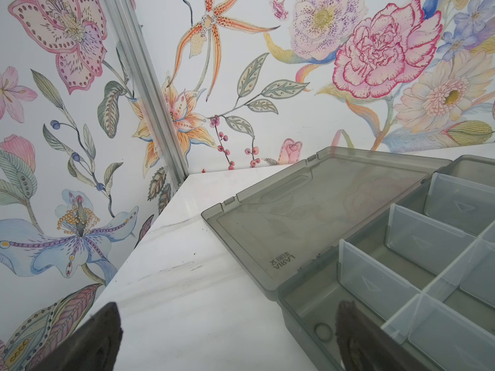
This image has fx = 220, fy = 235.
the grey organizer box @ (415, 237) forward offset from the fingertips along the gripper's pointing direction: 11 cm.
L/R of the grey organizer box w.r.t. gripper: Right.
